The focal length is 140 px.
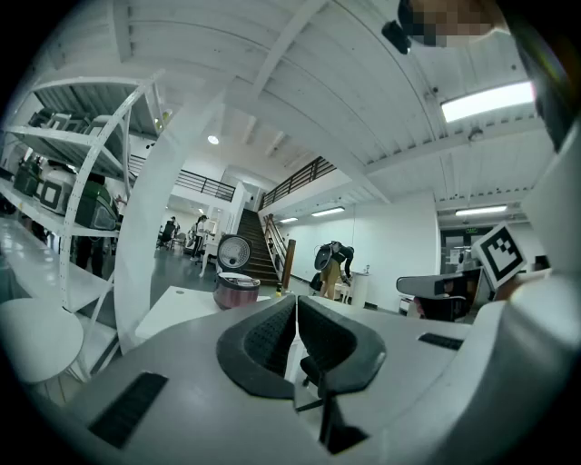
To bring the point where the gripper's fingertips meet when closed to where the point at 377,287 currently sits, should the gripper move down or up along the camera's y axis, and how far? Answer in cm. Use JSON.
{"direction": "down", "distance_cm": 118.2}

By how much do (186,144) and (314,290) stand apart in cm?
398.6

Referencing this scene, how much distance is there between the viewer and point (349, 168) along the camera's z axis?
199.6cm

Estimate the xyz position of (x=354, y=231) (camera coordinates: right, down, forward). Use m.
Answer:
(1.621, 0.021, 3.454)

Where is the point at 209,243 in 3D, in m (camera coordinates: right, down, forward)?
(-1.868, 0.301, 2.756)

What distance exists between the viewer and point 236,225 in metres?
2.864

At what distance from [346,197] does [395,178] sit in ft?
4.548

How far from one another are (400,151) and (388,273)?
231.7cm

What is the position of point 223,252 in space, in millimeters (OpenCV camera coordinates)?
(-502, 157, 918)

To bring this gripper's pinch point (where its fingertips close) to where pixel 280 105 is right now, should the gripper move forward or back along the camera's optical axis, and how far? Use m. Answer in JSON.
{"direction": "forward", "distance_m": 1.184}

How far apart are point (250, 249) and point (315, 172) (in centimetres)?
328.3

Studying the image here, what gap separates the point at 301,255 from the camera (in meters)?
4.911

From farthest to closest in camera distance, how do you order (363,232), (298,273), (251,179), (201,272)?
(251,179), (298,273), (363,232), (201,272)

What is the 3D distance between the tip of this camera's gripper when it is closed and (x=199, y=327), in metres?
0.080

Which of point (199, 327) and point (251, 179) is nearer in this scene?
point (199, 327)

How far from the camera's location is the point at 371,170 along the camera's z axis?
78.81 inches

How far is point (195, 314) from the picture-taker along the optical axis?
1.819 feet

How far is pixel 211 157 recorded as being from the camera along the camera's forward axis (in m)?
5.343

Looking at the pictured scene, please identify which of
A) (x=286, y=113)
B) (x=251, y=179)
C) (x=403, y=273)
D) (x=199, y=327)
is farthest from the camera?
(x=251, y=179)

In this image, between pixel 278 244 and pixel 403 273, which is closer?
pixel 403 273

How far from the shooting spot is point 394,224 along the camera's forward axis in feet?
8.615

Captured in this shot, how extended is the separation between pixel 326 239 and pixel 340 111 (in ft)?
11.173

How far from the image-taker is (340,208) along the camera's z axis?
3.316 meters

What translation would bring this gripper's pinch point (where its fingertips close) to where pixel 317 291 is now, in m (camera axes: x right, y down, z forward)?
(0.636, 1.613, 3.368)

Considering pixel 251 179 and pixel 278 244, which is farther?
pixel 251 179

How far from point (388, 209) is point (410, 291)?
341.4cm

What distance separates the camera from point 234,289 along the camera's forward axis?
65.3 centimetres
